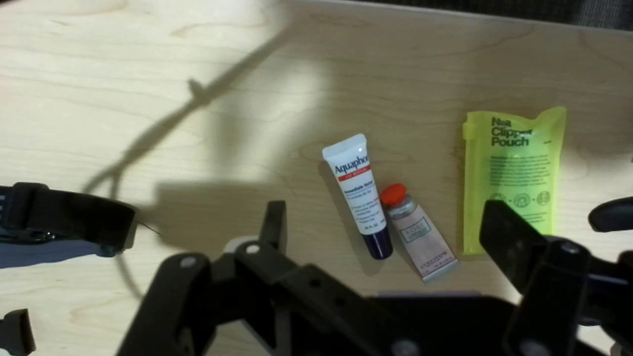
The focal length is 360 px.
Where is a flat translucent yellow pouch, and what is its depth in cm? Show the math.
Location: (514, 167)
Endpoints: (464, 181), (557, 181)
Size in pixels = 557 - 464 = 93 px
True size: about 5.7 cm
Distance = focal length * true size / size in pixels = 360 * 5.7 / 93 = 22.1 cm
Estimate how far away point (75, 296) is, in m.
0.260
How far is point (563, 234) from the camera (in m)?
0.261
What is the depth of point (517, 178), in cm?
22.8
